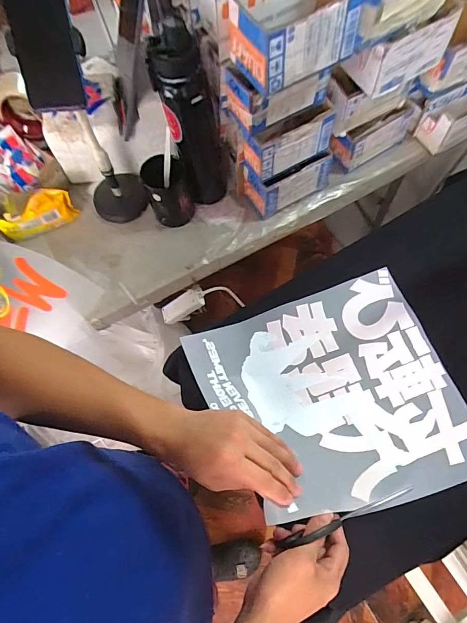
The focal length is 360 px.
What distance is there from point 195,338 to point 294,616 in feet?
1.110

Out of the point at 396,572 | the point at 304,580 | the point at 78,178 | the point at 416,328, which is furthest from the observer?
the point at 78,178

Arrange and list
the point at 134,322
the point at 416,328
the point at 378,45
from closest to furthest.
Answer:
the point at 416,328 < the point at 378,45 < the point at 134,322

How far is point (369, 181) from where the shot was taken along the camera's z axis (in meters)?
0.843

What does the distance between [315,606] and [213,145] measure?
0.718m

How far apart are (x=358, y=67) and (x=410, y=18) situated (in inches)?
3.36

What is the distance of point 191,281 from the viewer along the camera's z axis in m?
0.758

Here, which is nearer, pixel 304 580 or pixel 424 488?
pixel 304 580

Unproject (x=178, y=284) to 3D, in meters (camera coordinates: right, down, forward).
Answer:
(-0.101, -0.032, 0.748)

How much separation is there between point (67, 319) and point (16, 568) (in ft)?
1.818

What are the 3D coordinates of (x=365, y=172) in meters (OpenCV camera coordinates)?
(0.292, -0.274, 0.845)

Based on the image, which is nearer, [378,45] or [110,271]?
[378,45]

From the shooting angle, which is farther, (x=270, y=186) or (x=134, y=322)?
(x=134, y=322)

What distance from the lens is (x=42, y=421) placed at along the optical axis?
372 mm

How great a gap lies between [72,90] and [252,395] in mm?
676

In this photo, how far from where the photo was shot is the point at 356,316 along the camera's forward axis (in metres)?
0.522

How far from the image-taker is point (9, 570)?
7.24 inches

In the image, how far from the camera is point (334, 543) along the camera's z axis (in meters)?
0.351

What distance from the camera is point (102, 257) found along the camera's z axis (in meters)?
0.785

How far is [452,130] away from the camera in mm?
810

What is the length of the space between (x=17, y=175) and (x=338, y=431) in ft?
2.612

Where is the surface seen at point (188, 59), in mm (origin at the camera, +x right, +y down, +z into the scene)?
(-55, -325, 591)

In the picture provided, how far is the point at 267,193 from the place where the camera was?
0.743 m
